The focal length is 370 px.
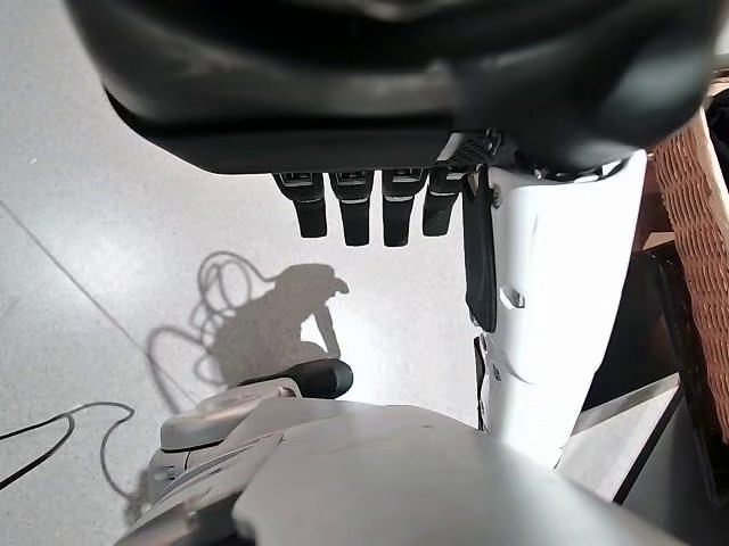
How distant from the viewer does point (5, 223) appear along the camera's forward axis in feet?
1.308

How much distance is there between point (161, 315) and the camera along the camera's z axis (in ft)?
1.373

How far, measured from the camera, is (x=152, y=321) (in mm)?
416

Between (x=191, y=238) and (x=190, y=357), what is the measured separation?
0.139 metres

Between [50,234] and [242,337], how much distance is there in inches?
9.37

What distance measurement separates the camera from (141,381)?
0.405 metres

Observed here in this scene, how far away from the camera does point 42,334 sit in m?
0.393

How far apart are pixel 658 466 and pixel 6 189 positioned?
0.802 m

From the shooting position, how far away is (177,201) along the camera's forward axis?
0.436 metres

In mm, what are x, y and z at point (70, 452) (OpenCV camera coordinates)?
(-318, 194, 382)

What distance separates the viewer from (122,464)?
0.389 m

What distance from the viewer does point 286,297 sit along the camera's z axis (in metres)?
0.443

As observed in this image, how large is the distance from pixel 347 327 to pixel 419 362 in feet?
0.328

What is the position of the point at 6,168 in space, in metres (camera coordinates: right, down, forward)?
(-0.409, -0.110, 0.405)

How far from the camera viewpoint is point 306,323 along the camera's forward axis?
443 millimetres

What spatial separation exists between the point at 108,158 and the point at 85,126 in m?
0.046

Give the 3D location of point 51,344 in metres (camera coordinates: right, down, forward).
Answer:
(-0.346, 0.083, 0.393)

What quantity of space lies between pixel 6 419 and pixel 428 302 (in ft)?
1.548
